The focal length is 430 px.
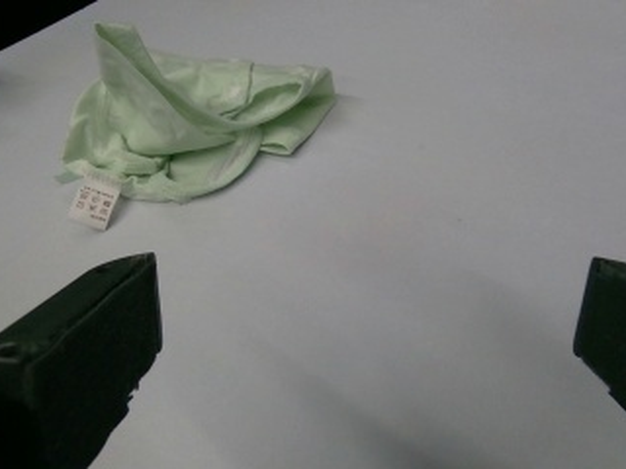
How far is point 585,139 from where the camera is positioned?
0.668 ft

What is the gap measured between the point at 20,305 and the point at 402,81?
25.6 centimetres

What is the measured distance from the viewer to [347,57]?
12.39 inches

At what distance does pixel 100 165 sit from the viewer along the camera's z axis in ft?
0.867

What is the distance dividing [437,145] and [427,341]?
114 millimetres

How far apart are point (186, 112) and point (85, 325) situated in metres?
0.193

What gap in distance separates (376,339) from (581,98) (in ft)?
0.579

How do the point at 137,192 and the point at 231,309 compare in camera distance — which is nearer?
the point at 231,309

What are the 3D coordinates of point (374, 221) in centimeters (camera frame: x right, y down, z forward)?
(2.9, -0.6, 20.1)

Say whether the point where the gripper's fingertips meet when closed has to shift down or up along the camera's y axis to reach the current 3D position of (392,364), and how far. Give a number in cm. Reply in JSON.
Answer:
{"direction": "down", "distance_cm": 4.1}

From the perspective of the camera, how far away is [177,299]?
7.81 inches

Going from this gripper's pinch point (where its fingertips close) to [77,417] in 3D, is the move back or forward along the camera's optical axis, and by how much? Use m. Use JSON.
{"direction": "back", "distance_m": 0.049}

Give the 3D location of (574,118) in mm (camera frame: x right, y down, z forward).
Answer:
(135, -60, 215)

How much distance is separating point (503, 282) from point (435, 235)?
0.118 feet

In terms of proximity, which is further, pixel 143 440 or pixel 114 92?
pixel 114 92

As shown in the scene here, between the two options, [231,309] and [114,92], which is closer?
[231,309]

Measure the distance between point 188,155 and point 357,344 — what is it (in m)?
0.166

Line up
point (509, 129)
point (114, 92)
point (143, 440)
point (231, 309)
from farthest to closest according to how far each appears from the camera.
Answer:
point (114, 92)
point (509, 129)
point (231, 309)
point (143, 440)

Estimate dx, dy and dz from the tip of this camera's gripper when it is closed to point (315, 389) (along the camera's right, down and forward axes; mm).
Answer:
(-11, 50, 42)

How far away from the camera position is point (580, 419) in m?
0.127

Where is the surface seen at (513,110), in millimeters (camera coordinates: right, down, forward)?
(111, -69, 231)

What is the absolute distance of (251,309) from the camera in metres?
0.185

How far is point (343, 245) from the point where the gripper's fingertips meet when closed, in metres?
0.084

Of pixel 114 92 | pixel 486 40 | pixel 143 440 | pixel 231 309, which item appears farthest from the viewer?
pixel 486 40

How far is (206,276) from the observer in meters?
0.204

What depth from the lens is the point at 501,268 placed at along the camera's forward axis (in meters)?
0.168

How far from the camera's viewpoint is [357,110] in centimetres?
26.6
